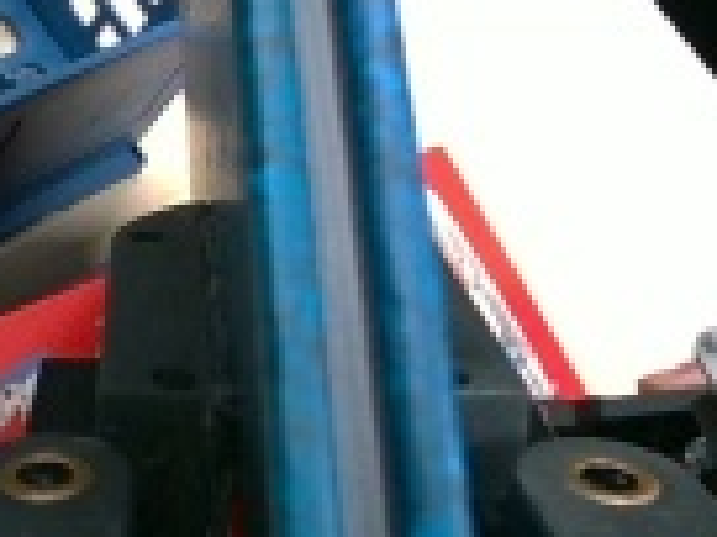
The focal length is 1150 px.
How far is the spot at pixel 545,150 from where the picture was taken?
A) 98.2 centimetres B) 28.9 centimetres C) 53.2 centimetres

C) 53.2 centimetres

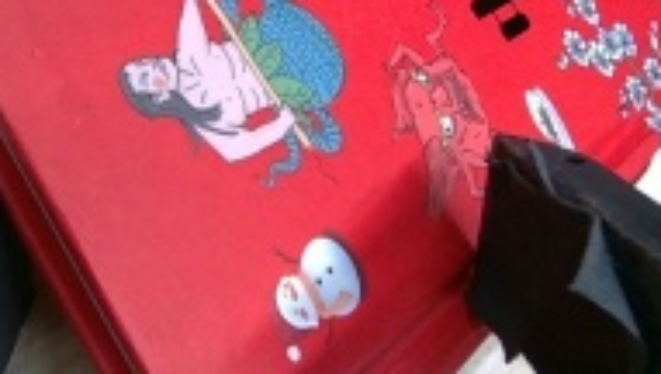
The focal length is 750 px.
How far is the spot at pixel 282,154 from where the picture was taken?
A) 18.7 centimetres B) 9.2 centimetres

B) 9.2 centimetres

